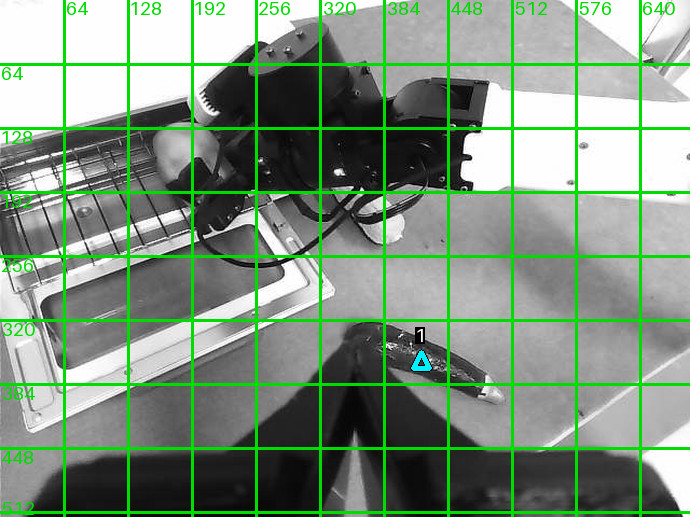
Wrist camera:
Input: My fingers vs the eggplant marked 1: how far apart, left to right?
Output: right by 0.07 m
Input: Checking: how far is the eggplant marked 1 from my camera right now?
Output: 0.49 m
